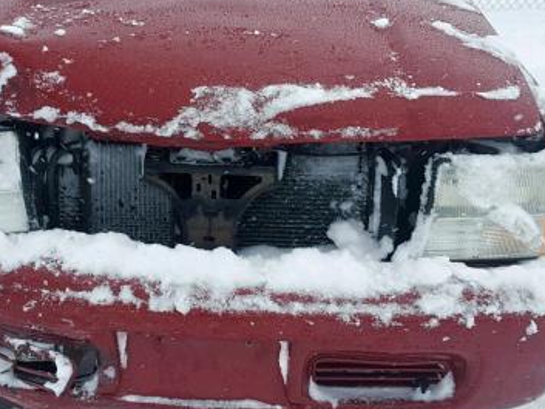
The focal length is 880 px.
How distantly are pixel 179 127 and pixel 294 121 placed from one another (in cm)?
22

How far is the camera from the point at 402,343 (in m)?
1.73

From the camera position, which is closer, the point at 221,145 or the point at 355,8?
the point at 221,145

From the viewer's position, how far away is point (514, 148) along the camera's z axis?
1.90 m

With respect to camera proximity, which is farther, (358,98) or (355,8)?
(355,8)

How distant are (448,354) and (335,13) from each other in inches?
35.1

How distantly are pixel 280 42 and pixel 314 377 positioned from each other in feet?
2.35

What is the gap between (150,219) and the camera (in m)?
1.89

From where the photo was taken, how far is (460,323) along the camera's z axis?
1.74 m

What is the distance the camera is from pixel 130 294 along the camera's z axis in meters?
1.68

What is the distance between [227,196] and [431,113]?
1.52ft

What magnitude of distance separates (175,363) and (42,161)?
521 millimetres

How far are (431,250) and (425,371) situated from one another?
25cm

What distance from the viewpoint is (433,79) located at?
1848 mm

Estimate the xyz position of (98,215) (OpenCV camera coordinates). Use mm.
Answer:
(-378, 23, 1902)

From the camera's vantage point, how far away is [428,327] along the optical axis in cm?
173

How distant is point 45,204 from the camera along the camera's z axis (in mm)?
1896

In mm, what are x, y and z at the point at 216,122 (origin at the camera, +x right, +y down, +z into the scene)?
(-107, -157, 1690)

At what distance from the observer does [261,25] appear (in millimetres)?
2013

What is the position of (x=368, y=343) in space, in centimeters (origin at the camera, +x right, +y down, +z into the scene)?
(18, 27, 172)

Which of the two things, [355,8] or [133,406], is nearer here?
[133,406]
